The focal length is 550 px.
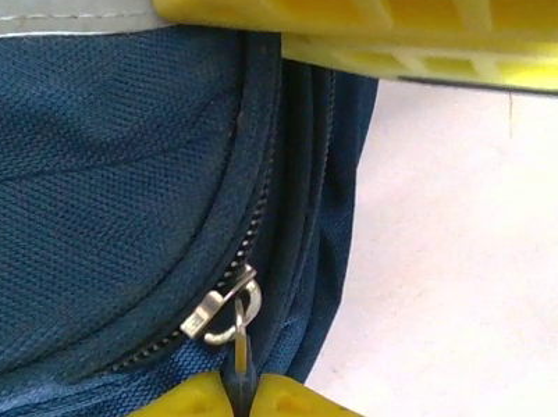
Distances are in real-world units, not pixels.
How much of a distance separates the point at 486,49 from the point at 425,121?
0.167 meters

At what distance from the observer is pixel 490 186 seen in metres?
0.241

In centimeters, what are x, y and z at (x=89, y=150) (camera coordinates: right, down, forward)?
(-2.9, -0.9, 8.2)

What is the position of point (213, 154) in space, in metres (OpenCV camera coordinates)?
(-0.011, -0.009, 0.093)

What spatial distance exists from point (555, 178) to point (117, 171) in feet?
0.737

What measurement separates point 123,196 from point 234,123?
23 mm

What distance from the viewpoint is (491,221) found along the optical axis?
0.240m

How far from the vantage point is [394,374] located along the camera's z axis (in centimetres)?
22.0

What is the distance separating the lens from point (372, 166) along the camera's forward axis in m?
0.222

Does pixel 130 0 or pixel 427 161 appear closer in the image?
pixel 130 0

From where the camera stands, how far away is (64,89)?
0.077 meters

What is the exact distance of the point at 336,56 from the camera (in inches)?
3.52

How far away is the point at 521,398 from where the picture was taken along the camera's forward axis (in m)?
0.240

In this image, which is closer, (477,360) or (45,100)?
(45,100)

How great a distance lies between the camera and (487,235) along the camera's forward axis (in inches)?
9.41

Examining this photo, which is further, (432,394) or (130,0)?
(432,394)

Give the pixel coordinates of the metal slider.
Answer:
(224,307)
